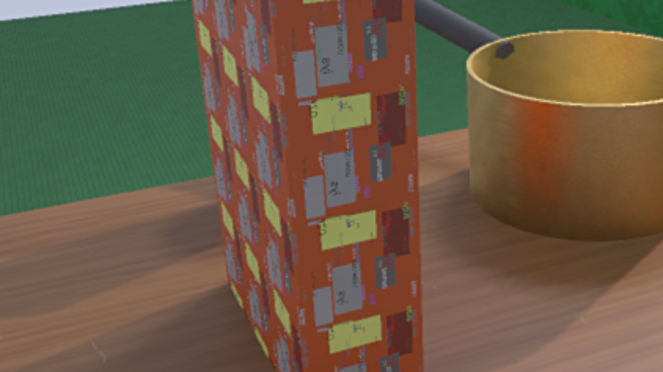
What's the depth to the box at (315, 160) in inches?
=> 14.9 inches
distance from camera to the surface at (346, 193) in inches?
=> 15.3 inches
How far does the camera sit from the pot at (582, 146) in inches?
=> 22.1 inches
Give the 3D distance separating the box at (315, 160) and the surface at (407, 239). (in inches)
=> 2.4 inches
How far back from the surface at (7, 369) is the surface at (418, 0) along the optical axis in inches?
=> 9.2 inches
